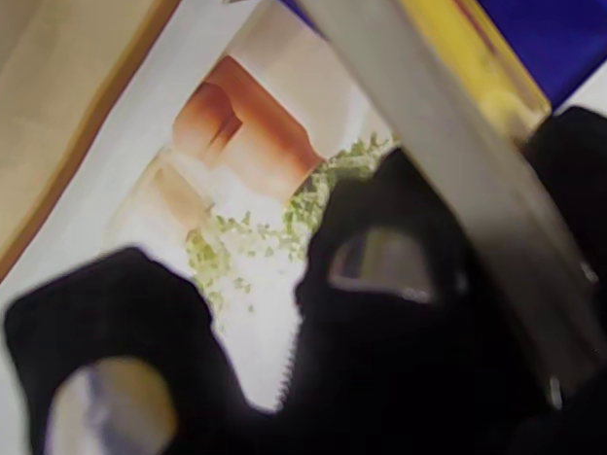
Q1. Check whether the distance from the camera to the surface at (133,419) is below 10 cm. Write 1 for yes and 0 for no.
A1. 1

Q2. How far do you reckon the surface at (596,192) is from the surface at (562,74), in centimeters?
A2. I'd say 12.9 cm.

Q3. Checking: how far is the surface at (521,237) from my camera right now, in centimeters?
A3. Depth: 7.2 cm.

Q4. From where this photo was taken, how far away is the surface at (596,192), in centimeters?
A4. Its depth is about 6.9 cm.

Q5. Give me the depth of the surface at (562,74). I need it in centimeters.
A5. 17.6 cm.

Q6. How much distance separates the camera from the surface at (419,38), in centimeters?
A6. It's 6.7 cm away.

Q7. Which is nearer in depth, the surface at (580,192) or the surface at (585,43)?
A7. Going with the surface at (580,192).

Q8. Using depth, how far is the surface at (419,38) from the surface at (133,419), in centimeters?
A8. They're about 5.8 cm apart.

